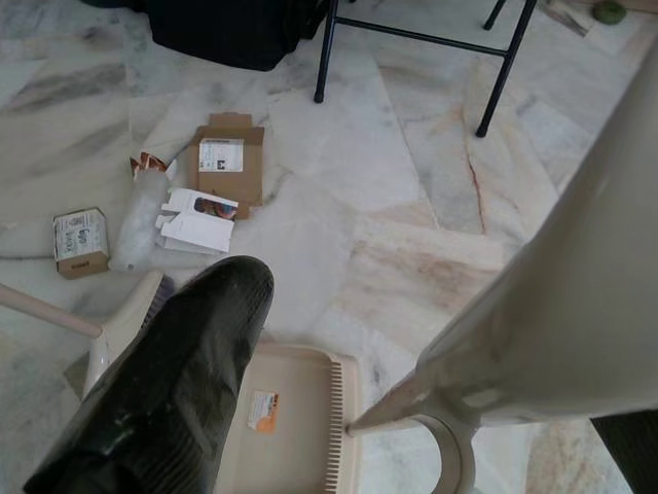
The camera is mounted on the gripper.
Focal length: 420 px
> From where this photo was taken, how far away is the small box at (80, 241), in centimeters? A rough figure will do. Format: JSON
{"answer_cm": 77}
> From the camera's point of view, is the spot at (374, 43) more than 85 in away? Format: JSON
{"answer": false}
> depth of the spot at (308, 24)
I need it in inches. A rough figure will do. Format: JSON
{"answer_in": 41}
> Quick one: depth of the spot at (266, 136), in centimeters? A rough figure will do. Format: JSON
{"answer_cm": 93}
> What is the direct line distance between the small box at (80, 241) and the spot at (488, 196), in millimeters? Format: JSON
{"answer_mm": 826}
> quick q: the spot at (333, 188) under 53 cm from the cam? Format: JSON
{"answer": false}
